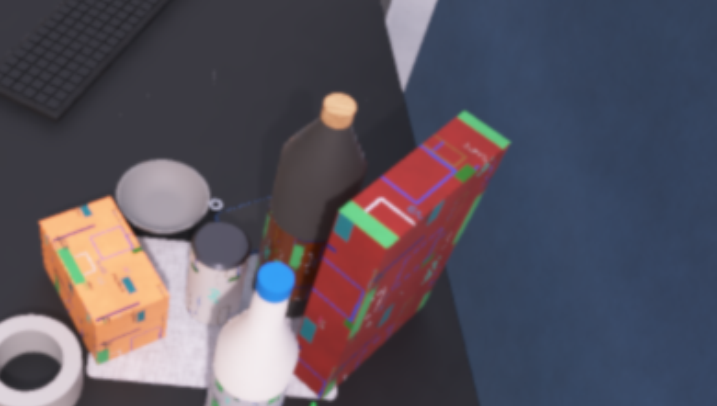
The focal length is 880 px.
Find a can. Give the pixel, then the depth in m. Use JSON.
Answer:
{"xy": [217, 272], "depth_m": 0.931}

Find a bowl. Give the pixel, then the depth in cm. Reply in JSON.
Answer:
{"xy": [162, 195], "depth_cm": 111.8}

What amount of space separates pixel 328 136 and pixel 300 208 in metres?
0.086

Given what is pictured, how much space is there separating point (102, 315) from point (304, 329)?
0.707ft

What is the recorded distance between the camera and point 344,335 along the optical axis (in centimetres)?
88.5

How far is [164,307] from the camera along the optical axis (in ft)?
3.081

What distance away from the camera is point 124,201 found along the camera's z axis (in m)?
1.081

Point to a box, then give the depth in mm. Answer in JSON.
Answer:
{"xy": [392, 250], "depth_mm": 791}

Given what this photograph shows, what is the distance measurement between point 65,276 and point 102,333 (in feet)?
0.270

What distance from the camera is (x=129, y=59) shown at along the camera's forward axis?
4.167 ft

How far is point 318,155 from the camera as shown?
860 mm

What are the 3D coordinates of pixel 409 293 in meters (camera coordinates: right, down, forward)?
(0.054, 0.099, 0.979)

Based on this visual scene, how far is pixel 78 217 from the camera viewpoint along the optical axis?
96.2 cm

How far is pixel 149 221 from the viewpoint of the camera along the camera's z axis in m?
1.088

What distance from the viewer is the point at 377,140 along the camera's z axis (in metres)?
1.270

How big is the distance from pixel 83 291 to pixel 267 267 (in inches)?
11.30

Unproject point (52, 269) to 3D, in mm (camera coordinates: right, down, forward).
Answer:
(-354, 75, 980)
